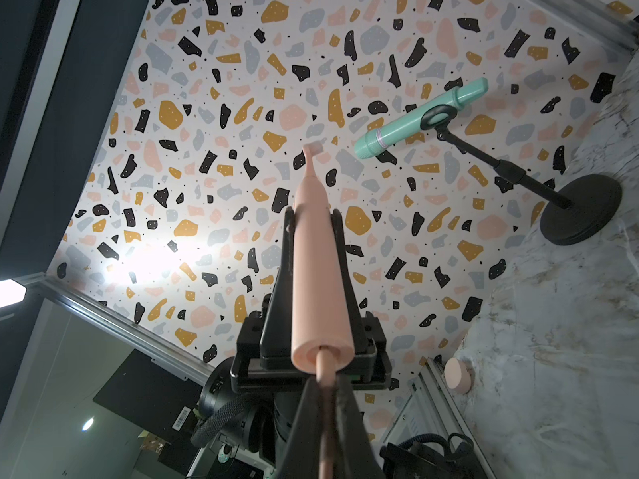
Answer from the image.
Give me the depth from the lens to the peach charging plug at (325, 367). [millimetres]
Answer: I'd estimate 98 mm.
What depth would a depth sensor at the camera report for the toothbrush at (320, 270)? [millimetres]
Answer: 131 mm, roughly.
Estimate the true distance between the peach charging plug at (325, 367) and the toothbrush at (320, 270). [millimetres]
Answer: Approximately 44 mm.
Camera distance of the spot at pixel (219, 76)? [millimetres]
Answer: 619 mm, roughly.
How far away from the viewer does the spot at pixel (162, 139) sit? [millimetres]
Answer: 651 mm from the camera.
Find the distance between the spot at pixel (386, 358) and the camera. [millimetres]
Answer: It's 177 mm away.
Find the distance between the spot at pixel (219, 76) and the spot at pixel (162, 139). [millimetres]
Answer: Estimated: 194 mm.
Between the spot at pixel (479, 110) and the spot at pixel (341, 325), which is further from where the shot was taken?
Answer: The spot at pixel (479, 110) is deeper.
